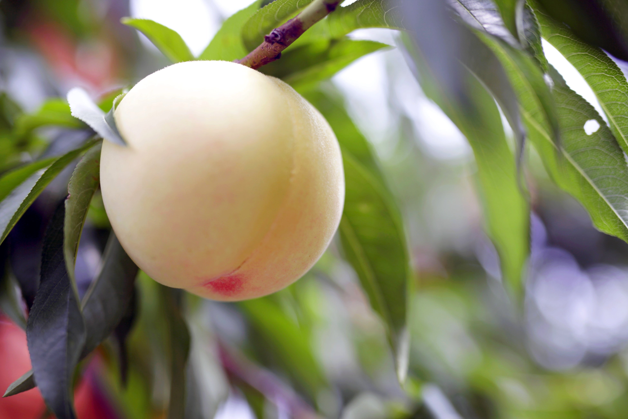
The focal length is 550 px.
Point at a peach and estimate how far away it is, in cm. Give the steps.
Position in the image: (221, 179)
Edge pixels: (121, 102), (319, 255)
Apparent size = sqrt((319 - 121)**2 + (255 - 102)**2) = 250 px
Actual size ~ 6.7 cm
Distance from the camera = focal length * actual size / apparent size = 550 * 6.7 / 250 = 14.7 cm
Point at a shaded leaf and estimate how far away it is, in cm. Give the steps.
Position in the image: (80, 204)
Edge pixels: (72, 283), (97, 144)
Apparent size = sqrt((97 - 72)**2 + (283 - 144)**2) = 141 px
Actual size ~ 4.0 cm
Distance from the camera = focal length * actual size / apparent size = 550 * 4.0 / 141 = 15.6 cm
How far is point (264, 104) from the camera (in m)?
0.15
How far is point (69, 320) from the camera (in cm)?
15.0
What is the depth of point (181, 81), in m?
0.15
